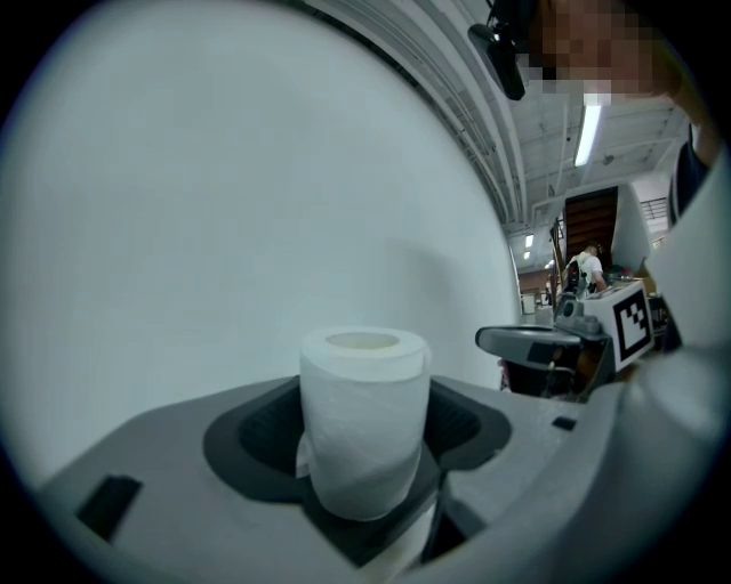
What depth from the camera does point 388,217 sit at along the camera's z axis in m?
0.228

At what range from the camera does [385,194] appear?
0.232 m

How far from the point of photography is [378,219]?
0.212 m

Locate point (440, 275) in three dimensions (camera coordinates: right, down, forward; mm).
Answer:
(142, -32, 314)

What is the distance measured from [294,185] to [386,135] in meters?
0.281

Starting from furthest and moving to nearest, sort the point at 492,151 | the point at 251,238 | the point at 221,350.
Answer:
1. the point at 492,151
2. the point at 251,238
3. the point at 221,350

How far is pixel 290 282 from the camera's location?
129mm

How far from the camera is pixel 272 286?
0.391 ft

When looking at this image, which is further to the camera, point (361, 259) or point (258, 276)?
point (361, 259)

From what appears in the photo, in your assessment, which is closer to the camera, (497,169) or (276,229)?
(276,229)

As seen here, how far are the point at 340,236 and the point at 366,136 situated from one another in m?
0.215

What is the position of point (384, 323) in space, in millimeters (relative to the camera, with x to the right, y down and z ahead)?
(21, 36, 194)

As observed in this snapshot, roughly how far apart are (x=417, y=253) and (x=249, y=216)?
0.752 feet

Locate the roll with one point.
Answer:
(363, 422)

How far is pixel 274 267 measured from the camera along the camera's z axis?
12.2cm

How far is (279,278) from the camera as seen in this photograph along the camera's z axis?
0.123 metres

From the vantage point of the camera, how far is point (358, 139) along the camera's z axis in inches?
8.41

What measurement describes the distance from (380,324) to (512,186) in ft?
8.961
